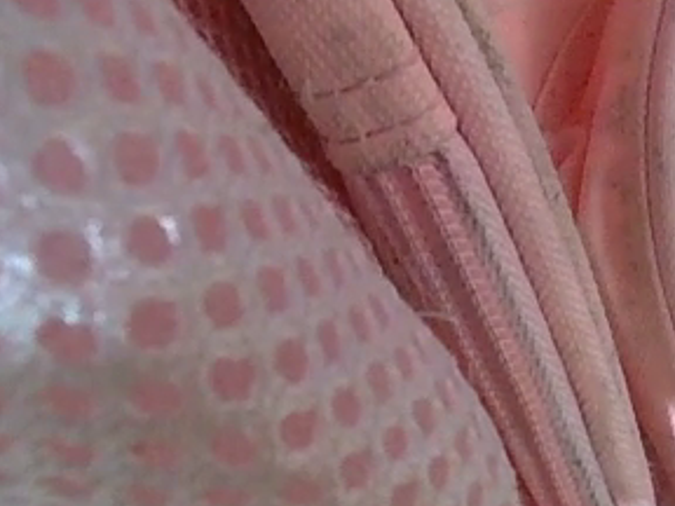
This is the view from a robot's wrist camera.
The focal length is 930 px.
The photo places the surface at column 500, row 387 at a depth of 0.103 metres.
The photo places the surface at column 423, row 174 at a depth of 0.091 metres.
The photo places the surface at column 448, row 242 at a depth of 0.094 metres.
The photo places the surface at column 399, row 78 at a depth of 0.086 metres.
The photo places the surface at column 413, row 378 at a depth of 0.060 metres.
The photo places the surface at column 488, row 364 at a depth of 0.101 metres.
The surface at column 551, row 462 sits 0.107 metres from the camera.
